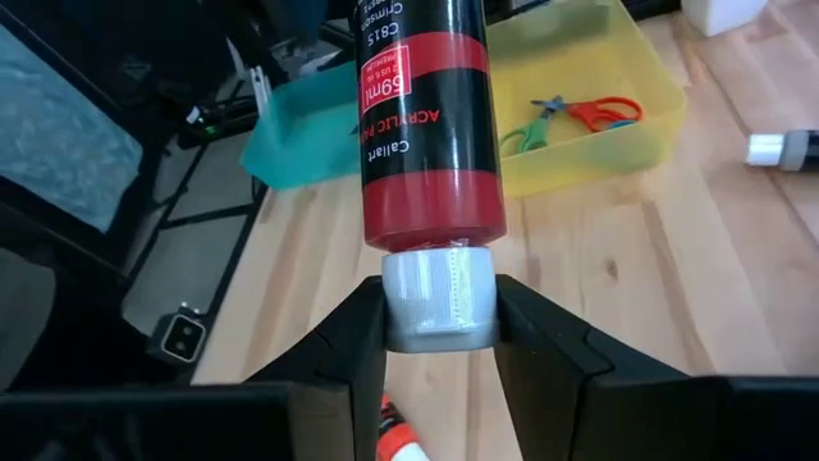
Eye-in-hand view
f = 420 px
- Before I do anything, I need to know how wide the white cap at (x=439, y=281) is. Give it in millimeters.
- Best guess: 23 mm.
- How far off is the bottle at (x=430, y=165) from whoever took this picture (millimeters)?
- Around 87 mm.
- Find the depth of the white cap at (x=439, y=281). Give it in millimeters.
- 85 mm.
